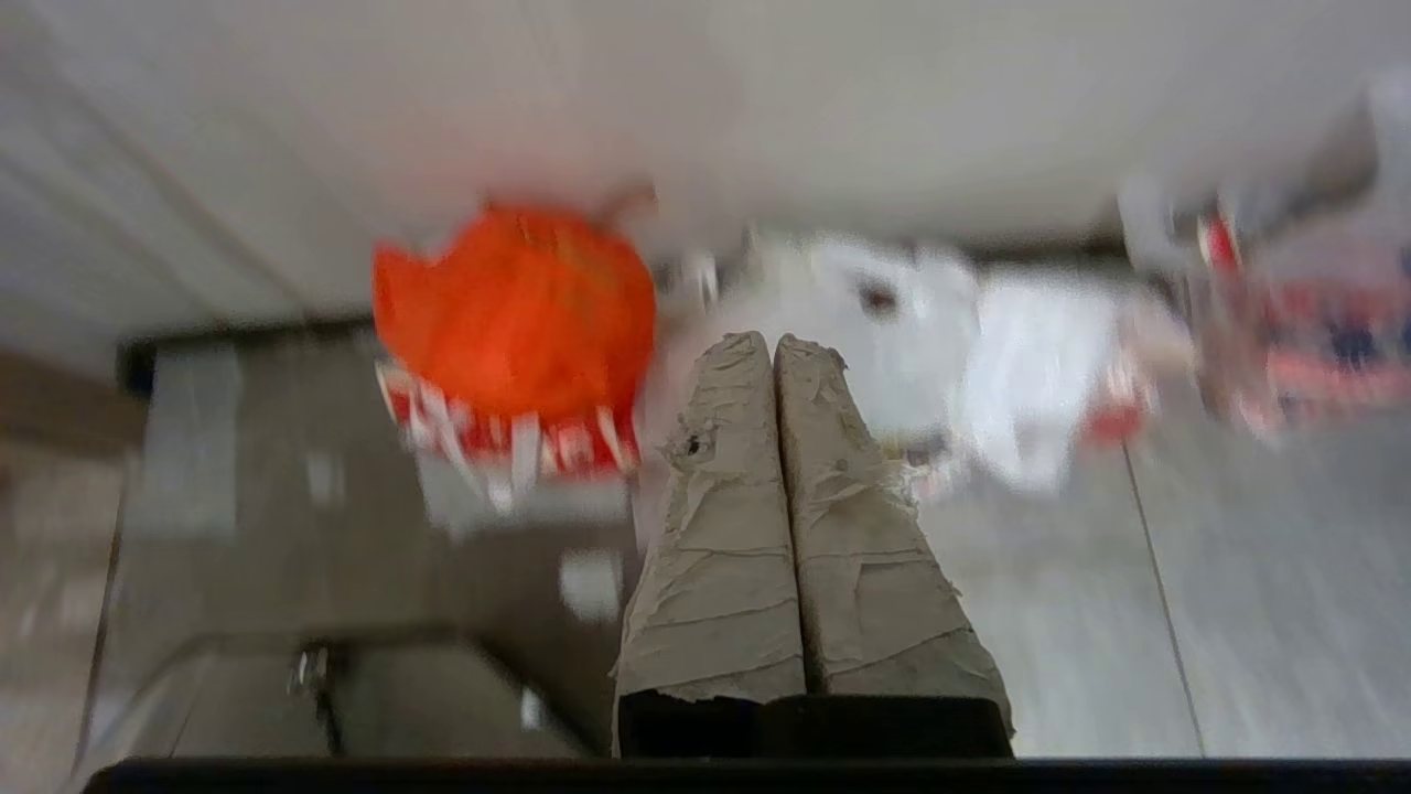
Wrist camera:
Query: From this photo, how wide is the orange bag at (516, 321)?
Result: Maybe 241 mm.
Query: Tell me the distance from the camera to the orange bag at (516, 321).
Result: Around 596 mm.
